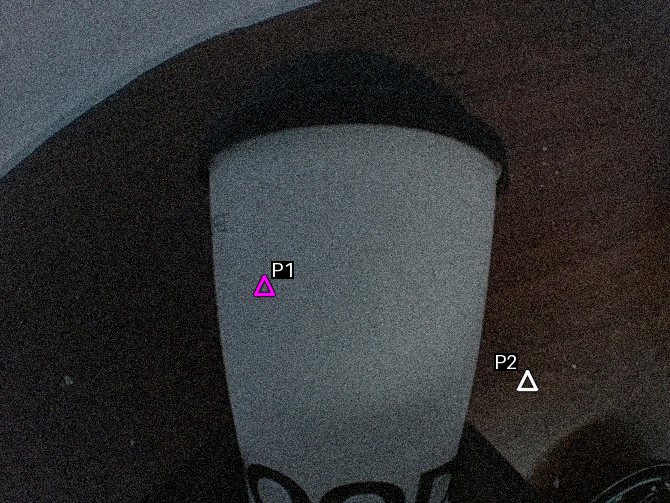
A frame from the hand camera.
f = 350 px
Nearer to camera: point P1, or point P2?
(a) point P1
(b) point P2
(a) point P1
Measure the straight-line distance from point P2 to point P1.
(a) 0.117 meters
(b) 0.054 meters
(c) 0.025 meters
(a) 0.117 meters
